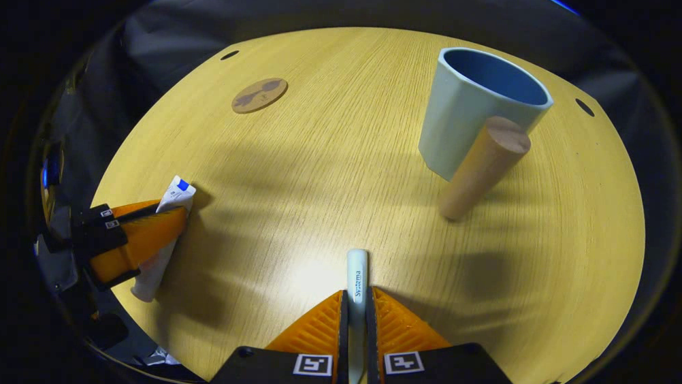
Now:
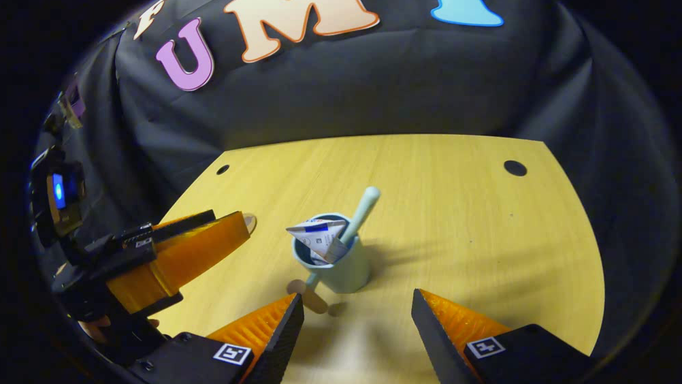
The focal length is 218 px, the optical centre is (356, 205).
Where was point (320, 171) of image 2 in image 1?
[378, 48]
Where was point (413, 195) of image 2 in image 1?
hidden
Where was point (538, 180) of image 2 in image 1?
[600, 128]
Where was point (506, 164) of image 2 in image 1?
[575, 102]
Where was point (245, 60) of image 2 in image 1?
out of view
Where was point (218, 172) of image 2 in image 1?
[222, 58]
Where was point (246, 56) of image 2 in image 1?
out of view
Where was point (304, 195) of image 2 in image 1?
[363, 65]
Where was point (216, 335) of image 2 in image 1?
on the gripper
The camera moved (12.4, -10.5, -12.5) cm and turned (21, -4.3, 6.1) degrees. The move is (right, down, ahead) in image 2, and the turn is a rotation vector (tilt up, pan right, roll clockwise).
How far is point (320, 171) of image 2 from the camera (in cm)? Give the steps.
Match in image 1: (378, 48)
Lens distortion: too large to triangulate
Depth by eye ~ 51.2 cm
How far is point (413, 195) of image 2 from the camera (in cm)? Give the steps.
Match in image 1: hidden, so can't triangulate
Depth by eye ~ 39.2 cm
